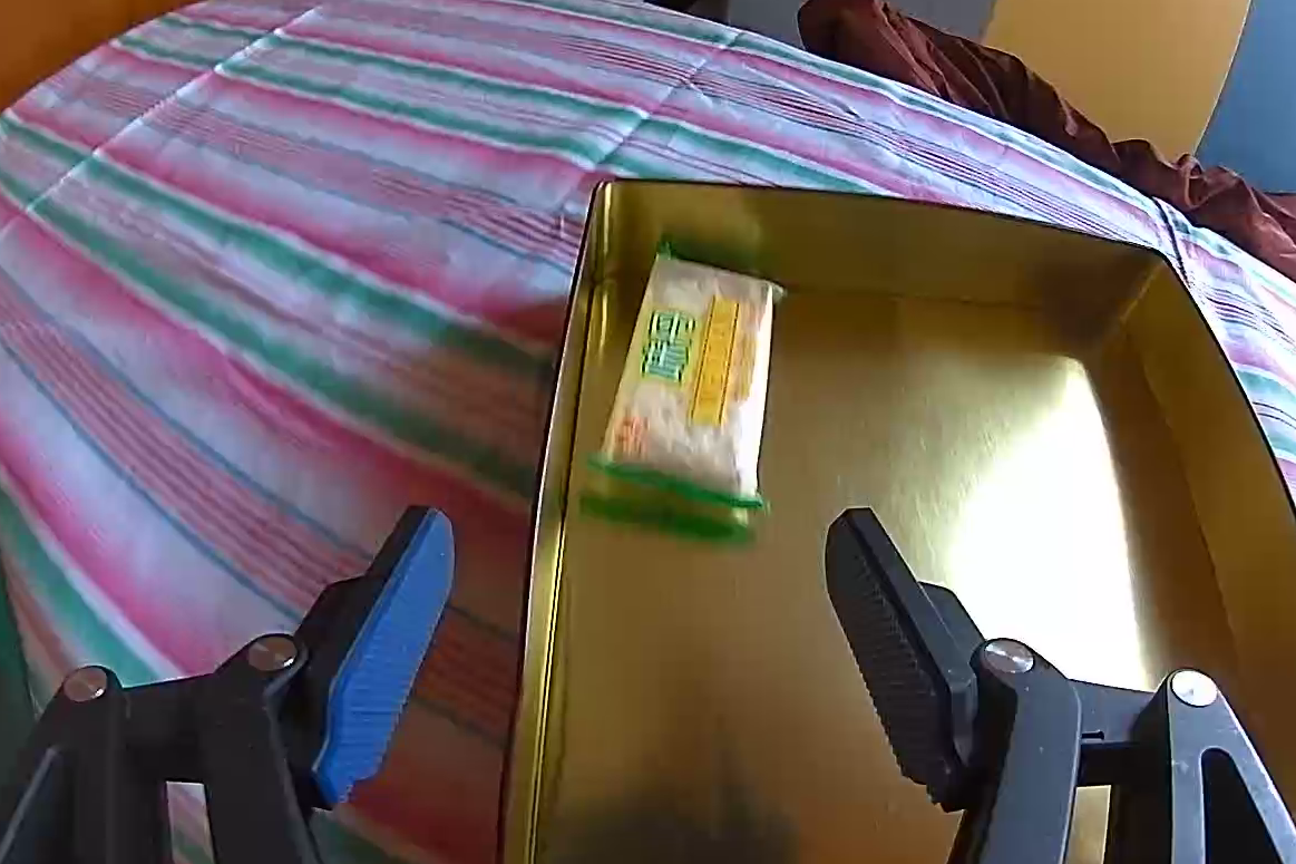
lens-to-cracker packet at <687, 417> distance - 22.4 cm
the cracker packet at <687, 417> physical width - 5.0 cm
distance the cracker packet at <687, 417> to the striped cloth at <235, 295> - 20.9 cm
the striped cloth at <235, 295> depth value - 27.3 cm
